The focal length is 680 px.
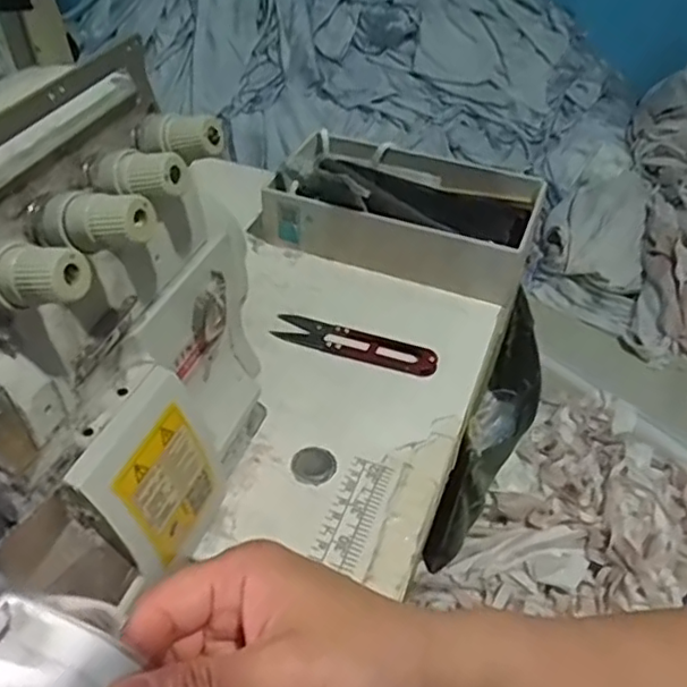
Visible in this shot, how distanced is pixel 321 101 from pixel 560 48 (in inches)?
28.67

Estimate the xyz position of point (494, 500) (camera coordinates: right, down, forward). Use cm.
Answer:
(17.8, 18.5, 80.2)

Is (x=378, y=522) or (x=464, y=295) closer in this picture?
(x=378, y=522)

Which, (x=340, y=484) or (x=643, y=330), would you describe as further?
(x=643, y=330)

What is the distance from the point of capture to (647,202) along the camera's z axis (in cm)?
173.0

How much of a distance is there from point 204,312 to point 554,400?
842 millimetres

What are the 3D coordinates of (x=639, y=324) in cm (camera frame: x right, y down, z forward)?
(69.0, -4.4, 158.7)

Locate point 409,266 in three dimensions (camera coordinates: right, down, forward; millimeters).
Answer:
(52, -60, 531)

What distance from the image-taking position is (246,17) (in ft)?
5.935

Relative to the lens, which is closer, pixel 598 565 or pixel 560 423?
pixel 598 565

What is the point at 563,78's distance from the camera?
1.970m

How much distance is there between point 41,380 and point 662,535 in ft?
2.512

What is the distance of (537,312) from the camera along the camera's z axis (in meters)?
1.742

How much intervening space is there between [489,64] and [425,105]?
0.222 metres

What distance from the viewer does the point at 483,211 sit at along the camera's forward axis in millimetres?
585

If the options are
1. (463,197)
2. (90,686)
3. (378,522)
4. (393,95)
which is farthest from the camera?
(393,95)

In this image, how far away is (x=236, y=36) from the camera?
182.7 centimetres

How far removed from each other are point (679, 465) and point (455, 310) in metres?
0.631

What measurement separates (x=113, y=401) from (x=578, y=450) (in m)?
0.729

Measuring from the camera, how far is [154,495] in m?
0.303

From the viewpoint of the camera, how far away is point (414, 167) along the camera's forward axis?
1.935ft

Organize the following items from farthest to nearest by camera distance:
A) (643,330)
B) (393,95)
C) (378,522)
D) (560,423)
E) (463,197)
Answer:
(393,95)
(643,330)
(560,423)
(463,197)
(378,522)

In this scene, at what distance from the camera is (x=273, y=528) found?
0.377 m
